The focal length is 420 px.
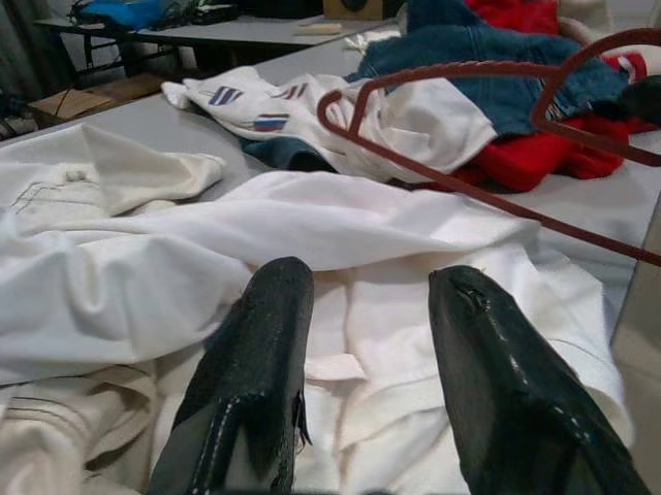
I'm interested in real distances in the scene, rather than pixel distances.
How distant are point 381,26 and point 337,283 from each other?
0.978 m

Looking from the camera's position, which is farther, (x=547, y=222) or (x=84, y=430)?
(x=547, y=222)

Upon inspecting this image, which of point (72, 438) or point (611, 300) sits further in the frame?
point (611, 300)

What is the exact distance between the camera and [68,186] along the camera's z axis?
0.272 meters

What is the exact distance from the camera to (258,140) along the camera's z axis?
0.433 meters

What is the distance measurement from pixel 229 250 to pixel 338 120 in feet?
0.742

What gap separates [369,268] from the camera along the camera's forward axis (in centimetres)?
23.7

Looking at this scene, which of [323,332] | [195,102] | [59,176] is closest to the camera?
[323,332]

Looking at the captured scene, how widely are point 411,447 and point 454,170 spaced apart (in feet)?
0.792

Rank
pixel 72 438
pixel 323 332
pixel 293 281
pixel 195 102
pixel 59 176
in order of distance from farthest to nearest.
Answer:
pixel 195 102, pixel 59 176, pixel 323 332, pixel 72 438, pixel 293 281

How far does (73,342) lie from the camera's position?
0.478 feet

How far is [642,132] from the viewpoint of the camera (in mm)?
443

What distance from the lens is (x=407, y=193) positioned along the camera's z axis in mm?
260

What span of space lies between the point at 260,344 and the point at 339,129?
31.0 cm

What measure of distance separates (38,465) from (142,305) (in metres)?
0.059

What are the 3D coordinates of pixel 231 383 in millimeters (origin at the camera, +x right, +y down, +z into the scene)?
(-15, 19, 60)

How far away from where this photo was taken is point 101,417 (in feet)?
0.519

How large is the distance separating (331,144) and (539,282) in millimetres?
204

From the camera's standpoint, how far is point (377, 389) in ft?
0.610

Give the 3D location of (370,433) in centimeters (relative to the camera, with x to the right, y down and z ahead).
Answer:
(1.5, 7.4, 17.1)

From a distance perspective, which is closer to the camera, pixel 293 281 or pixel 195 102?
pixel 293 281

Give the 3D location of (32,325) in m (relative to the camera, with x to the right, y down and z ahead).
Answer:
(-0.101, 0.024, 0.139)

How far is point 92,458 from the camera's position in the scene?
15.3 centimetres
